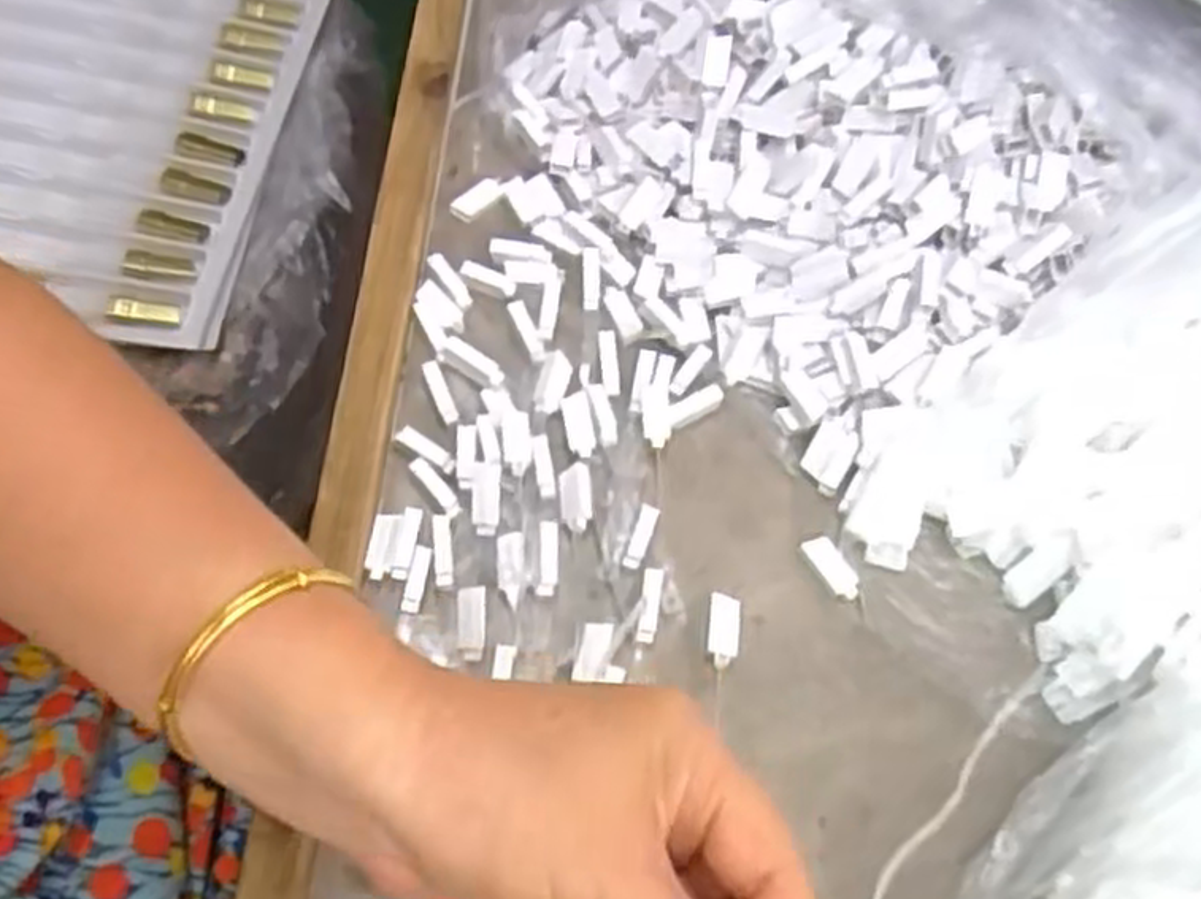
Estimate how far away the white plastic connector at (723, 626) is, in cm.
39.9
